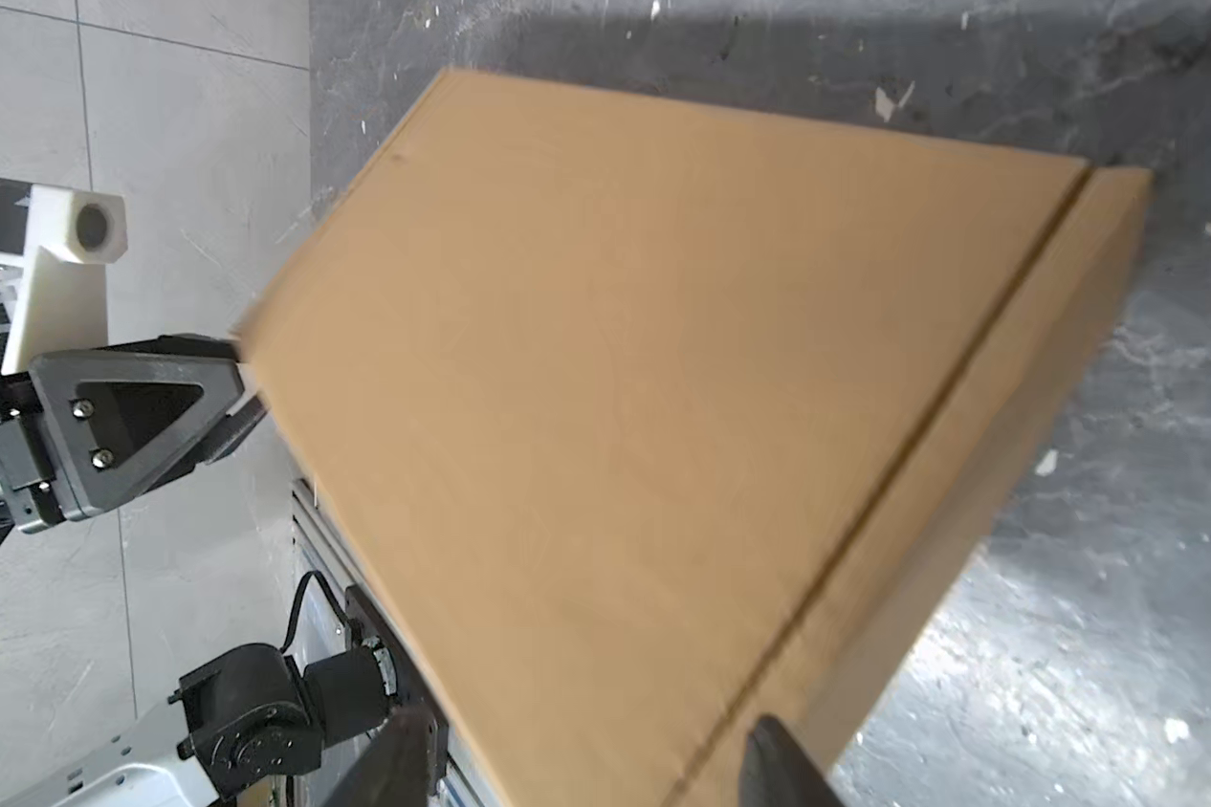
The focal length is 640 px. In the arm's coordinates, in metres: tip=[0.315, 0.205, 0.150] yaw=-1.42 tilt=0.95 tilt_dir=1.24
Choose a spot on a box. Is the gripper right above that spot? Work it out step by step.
Box: at (649, 398)
Where the gripper would land: (974, 548)
Offset right in the picture ~ -0.055 m
Offset up in the picture ~ 0.040 m
Picture right, in the arm's axes = (cos(yaw), sin(yaw)) = (cos(-1.42), sin(-1.42)) = (0.150, -0.989)
Picture up, in the arm's axes = (-sin(yaw), cos(yaw)) = (0.989, 0.150)
Move = offset right * picture right + offset up * picture up = -0.055 * (0.150, -0.989) + 0.040 * (0.989, 0.150) = (0.031, 0.060) m
Goal = tip + move = (0.315, 0.205) + (0.031, 0.060) = (0.346, 0.265) m
Distance to move = sqrt(0.031**2 + 0.060**2) = 0.068 m
Lined up (within 0.02 m)? 0.068 >= 0.02, so no
